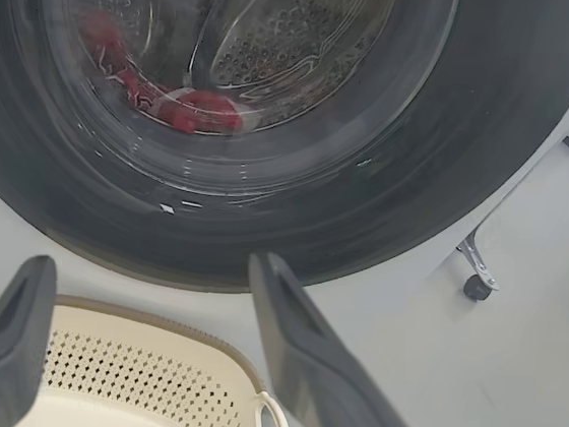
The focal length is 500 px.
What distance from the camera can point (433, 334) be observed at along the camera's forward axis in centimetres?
105.3

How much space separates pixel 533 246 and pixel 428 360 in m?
0.865

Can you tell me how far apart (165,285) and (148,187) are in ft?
0.327

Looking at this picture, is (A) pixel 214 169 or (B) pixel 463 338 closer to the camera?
(A) pixel 214 169

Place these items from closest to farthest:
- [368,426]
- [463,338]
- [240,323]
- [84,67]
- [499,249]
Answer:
[368,426] < [84,67] < [240,323] < [463,338] < [499,249]

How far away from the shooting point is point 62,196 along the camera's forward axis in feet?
1.213

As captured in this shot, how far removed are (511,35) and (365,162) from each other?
0.127 metres

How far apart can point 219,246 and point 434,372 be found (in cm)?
65.9

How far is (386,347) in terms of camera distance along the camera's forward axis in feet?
3.070

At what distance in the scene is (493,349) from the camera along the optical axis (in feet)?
3.689

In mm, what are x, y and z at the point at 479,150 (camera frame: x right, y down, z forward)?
(135, -46, 408)

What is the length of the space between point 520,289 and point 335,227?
1115 millimetres

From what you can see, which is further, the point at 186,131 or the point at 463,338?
the point at 463,338

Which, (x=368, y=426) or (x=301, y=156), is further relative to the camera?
(x=301, y=156)

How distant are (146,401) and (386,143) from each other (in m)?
0.369

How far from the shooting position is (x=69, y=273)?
0.460 m

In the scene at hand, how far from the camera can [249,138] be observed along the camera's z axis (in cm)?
46.5

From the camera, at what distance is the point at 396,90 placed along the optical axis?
41.7 centimetres

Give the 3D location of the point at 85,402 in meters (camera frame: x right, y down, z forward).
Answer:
(-0.214, 0.210, 0.527)

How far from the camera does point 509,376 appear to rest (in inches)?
42.66

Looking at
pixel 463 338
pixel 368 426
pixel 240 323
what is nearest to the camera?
pixel 368 426

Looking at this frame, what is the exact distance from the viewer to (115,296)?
491 mm

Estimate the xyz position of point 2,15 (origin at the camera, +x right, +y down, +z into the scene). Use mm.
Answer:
(-188, -136, 299)
